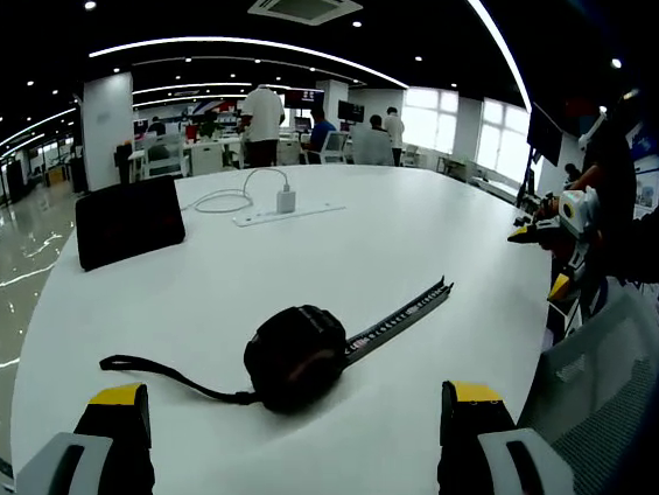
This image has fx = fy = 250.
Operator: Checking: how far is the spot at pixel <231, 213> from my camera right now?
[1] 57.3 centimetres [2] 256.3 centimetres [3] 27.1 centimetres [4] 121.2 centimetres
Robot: [1]
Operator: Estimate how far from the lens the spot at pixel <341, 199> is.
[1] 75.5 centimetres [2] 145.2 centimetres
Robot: [1]
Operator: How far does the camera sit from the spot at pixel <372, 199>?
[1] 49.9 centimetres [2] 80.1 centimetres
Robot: [2]
